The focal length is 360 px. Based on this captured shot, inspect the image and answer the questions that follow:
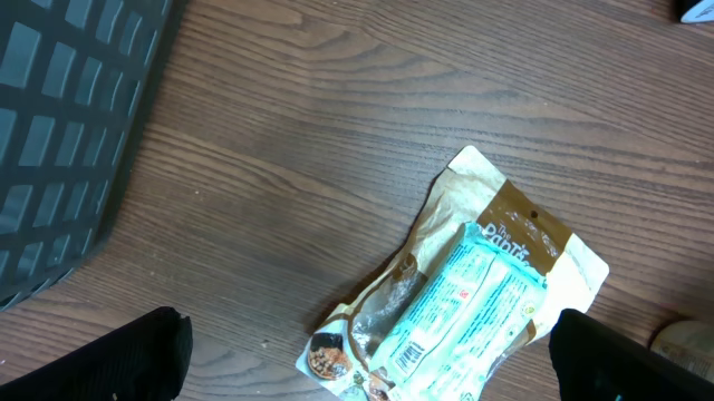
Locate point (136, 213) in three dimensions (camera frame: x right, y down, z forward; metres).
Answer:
(-0.184, 0.010, 0.299)

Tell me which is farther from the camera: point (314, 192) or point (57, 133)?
point (314, 192)

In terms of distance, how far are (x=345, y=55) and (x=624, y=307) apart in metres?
0.319

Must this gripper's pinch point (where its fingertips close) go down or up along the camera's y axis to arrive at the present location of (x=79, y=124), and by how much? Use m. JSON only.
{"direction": "up", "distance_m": 0.078}

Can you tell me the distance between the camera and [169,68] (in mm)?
292

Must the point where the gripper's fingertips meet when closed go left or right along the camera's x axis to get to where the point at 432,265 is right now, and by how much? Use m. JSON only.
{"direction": "right", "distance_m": 0.056}

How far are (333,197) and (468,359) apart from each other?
157 millimetres

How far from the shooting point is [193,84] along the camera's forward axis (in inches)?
11.54

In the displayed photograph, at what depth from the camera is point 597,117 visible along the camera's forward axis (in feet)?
0.979

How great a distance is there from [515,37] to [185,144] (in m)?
0.284

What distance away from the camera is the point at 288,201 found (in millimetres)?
300

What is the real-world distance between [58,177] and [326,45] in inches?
8.02

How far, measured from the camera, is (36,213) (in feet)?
0.639

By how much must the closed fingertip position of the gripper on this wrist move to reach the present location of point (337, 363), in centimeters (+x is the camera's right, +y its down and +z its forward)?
(-1.5, 9.4, 18.8)

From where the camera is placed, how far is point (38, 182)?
0.188 meters

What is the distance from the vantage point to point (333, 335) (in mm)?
284

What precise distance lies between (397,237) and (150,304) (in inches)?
8.52

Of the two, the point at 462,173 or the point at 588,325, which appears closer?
the point at 588,325

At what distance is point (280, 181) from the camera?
11.75 inches

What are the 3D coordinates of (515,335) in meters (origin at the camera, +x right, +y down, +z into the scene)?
(0.109, 0.093, 0.250)

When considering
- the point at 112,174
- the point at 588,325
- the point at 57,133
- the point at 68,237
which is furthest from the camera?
the point at 112,174

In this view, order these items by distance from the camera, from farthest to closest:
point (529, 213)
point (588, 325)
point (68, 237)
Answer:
point (529, 213) > point (68, 237) > point (588, 325)

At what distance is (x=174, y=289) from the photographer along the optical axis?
0.995ft

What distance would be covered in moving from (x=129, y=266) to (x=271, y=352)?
0.457 ft

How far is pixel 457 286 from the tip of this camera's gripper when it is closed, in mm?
176

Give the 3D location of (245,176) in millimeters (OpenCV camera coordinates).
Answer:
(-92, -20, 298)
